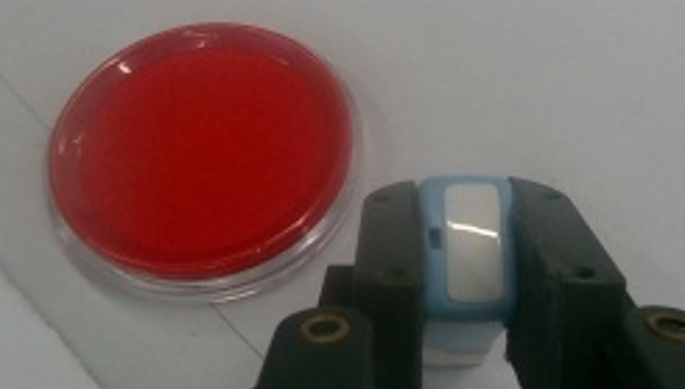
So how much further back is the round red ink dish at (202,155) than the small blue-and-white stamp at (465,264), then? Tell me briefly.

The round red ink dish at (202,155) sits 6.9 cm further back.

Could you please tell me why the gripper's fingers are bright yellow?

The gripper's fingers are actually dark, close to black, rather than bright yellow.

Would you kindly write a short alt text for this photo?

Dark gripper holding a small light-blue object near a round red dish

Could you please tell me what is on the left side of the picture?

A round red dish with clear edges

